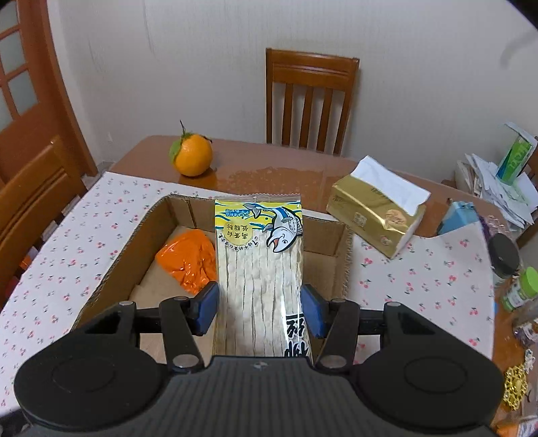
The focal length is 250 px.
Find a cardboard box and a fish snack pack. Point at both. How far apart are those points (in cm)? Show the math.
Cardboard box: at (135, 278), depth ≈ 29.6 cm
Fish snack pack: at (258, 231), depth ≈ 15.1 cm
Difference in the image plane ≈ 17.4 cm
Depth difference = 29.6 - 15.1 = 14.5 cm
Distance = sqrt(difference in the image plane^2 + depth difference^2) = sqrt(17.4^2 + 14.5^2) = 22.6 cm
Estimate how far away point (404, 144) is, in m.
1.01
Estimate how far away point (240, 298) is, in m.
0.14
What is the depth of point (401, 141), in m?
1.01
